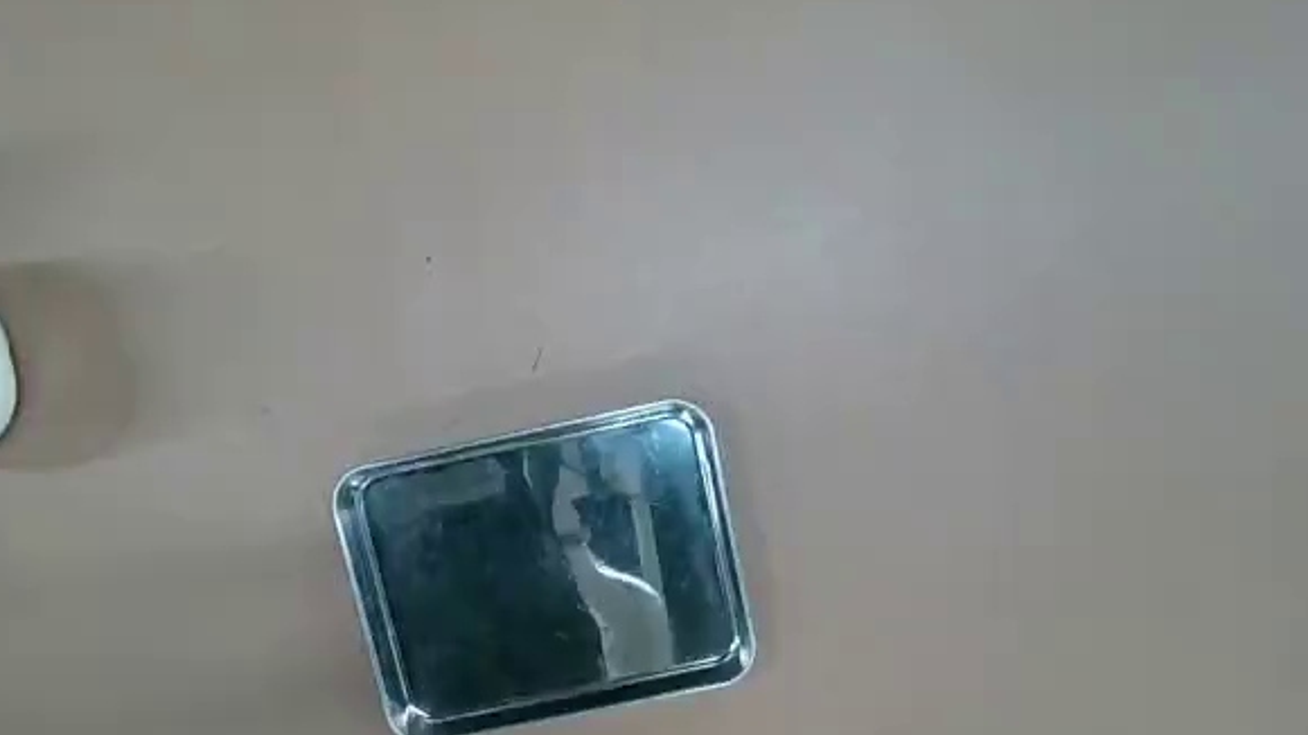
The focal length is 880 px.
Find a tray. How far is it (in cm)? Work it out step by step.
Pixel: (544, 567)
Edge pixels: (359, 610), (733, 535)
Apparent size = √((733 - 359)² + (610 - 535)²) = 381 px
Physical size ≈ 26.7 cm
Distance from the camera = focal length × physical size / apparent size = 880 × 26.7 / 381 = 61.7 cm
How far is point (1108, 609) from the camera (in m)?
0.623
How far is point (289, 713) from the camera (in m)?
0.633
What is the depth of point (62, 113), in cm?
58.4
